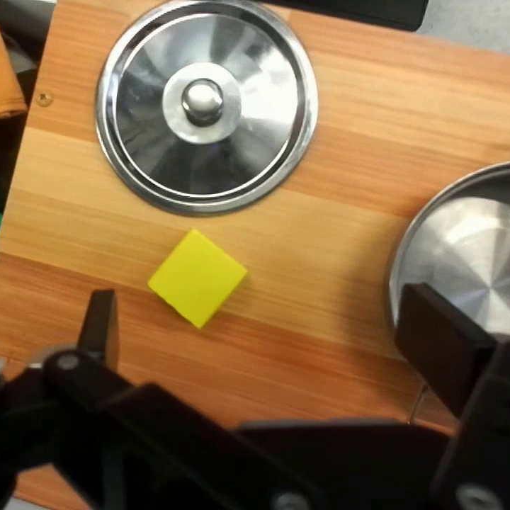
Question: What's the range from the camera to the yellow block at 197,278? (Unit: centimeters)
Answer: about 23.6 cm

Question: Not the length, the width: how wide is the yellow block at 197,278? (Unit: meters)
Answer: about 0.033 m

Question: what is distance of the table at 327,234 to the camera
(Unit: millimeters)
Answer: about 254 mm

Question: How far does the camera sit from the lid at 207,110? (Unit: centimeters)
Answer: about 25.0 cm

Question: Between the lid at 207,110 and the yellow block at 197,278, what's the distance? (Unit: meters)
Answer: about 0.082 m

